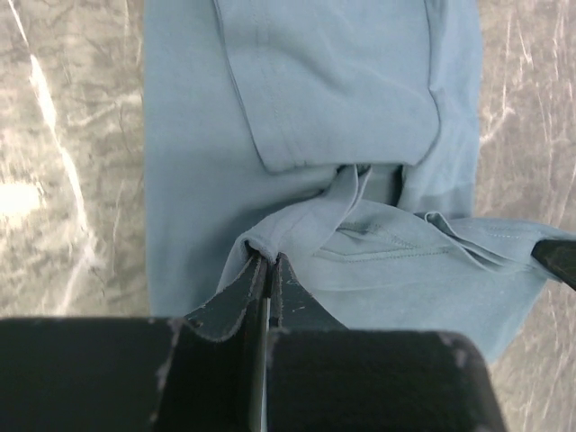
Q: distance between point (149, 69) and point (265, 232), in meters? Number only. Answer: 0.109
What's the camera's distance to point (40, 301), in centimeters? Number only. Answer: 16.6
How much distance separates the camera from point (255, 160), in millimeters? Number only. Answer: 206
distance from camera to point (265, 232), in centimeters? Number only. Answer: 15.7
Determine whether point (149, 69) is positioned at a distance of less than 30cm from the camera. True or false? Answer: True.
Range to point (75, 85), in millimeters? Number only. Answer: 168
